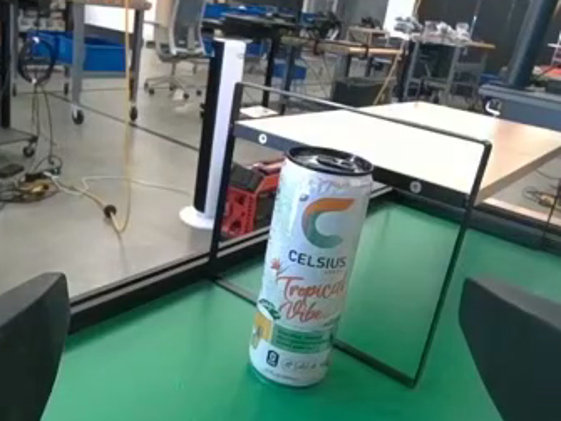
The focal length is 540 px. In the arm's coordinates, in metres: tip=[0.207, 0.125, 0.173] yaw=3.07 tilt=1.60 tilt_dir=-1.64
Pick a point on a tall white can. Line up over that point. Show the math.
Tall white can: pixel (305, 265)
Where the gripper would land: below the picture
Gap right in the picture ≈ 0.053 m
Gap up in the picture ≈ 0.206 m
Picture right, in the arm's axes = (cos(yaw), sin(yaw)) = (cos(3.07), sin(3.07)) = (-0.997, 0.072)
Picture up, in the arm's axes = (-sin(yaw), cos(yaw)) = (-0.072, -0.997)
Move = gap right × picture right + gap up × picture up = 0.053 × (-0.997, 0.072) + 0.206 × (-0.072, -0.997) = (-0.068, -0.202) m
New position = tip + move = (0.207, 0.125) + (-0.068, -0.202) = (0.139, -0.077) m
Length of the move = √((-0.068)² + (-0.202)²) = 0.213 m
Lined up to begin with (within 0.02 m)? 0.213 ≥ 0.02, so no
